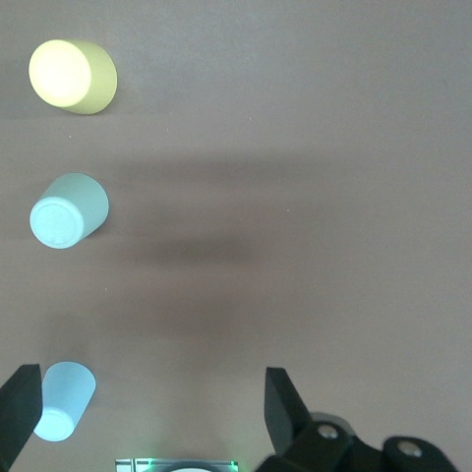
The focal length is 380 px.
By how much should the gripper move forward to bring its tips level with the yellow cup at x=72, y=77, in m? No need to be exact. 0.20 metres
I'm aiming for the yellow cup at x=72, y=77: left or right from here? left
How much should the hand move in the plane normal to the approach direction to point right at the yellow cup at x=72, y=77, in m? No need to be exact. left by 0.09 metres / up by 0.18 metres
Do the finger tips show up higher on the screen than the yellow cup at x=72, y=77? no
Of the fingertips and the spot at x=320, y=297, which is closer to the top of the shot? the spot at x=320, y=297
